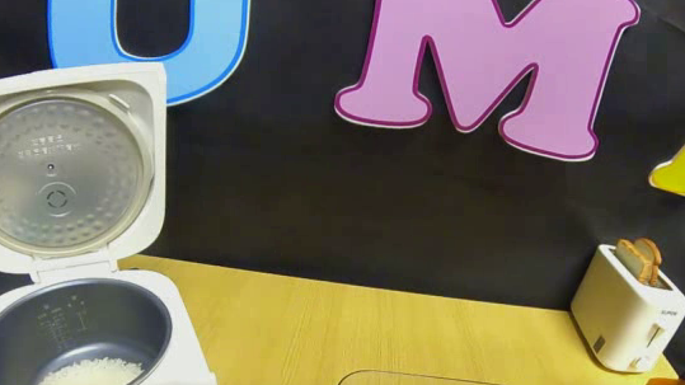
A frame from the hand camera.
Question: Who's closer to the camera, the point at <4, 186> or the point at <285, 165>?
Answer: The point at <4, 186>.

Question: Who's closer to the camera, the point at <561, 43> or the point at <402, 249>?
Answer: The point at <561, 43>.

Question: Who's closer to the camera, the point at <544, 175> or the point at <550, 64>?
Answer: The point at <550, 64>.

